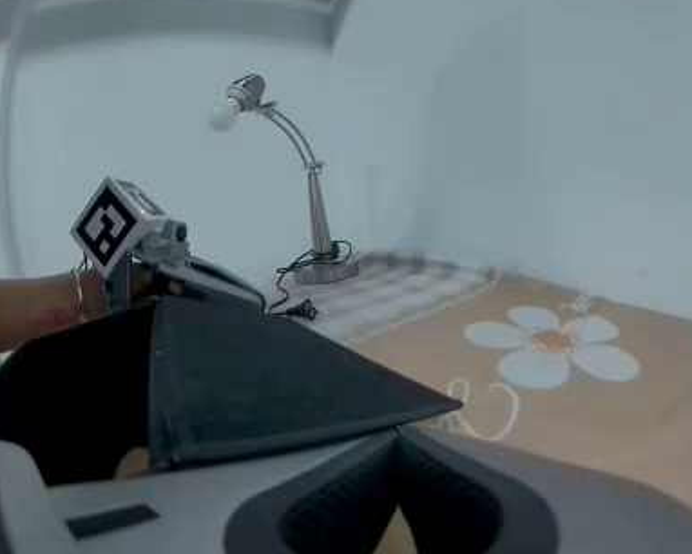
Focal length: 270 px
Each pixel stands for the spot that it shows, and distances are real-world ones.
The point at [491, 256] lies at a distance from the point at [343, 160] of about 57 centimetres.
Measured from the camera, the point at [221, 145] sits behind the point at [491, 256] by 25 centimetres.
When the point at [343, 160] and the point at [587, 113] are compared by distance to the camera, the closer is the point at [587, 113].
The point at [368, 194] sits 75 centimetres from the camera.
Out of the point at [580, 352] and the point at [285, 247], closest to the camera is the point at [580, 352].
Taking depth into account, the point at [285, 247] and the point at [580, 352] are 77 centimetres apart.
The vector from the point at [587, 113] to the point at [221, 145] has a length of 82 centimetres.
